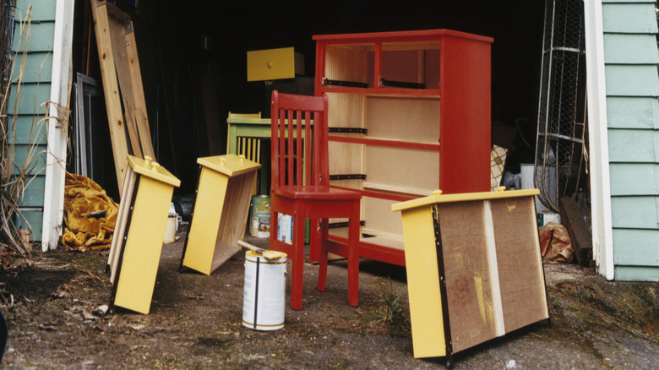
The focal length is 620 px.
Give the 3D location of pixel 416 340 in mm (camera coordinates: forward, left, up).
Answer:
(2750, -390, -691)

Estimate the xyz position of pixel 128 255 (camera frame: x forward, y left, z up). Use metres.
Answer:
(3.00, 0.98, -0.34)

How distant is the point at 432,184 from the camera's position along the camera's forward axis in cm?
467

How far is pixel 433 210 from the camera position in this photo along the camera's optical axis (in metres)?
2.69

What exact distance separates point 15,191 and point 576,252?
4082 mm

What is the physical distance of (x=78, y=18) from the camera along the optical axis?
17.5 feet

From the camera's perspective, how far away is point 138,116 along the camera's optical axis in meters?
5.53

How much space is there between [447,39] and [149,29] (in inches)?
150

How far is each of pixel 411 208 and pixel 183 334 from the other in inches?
47.2

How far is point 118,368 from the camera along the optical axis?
243 cm

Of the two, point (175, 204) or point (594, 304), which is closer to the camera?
point (594, 304)

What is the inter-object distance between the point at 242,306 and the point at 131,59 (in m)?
3.18

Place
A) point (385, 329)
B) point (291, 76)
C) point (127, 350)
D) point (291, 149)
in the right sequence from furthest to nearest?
point (291, 76) → point (291, 149) → point (385, 329) → point (127, 350)

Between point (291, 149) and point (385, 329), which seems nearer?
point (385, 329)

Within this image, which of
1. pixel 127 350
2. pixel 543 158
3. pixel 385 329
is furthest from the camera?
pixel 543 158

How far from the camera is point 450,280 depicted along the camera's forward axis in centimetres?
271

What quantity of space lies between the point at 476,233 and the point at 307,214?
0.96 metres

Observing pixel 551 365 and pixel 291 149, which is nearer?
pixel 551 365

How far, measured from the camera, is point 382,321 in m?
3.20

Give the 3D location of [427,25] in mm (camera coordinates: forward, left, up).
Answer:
(7980, -1262, 2059)

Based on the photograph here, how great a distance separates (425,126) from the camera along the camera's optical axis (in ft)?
15.5

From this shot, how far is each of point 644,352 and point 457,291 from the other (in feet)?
3.97

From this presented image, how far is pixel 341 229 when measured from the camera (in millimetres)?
4867
